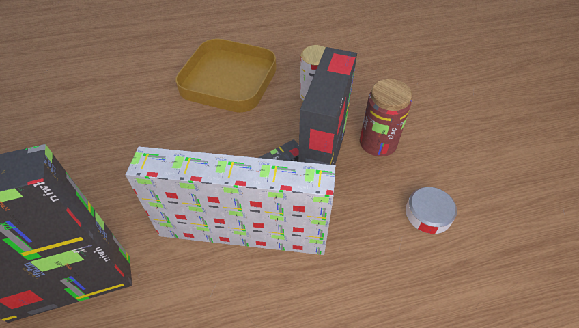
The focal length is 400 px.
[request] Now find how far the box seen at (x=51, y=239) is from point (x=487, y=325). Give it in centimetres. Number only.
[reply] 64
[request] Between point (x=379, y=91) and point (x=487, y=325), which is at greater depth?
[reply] point (x=379, y=91)
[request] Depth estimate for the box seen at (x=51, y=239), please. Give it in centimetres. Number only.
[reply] 50
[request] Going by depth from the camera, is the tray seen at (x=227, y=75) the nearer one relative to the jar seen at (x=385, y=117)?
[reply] no
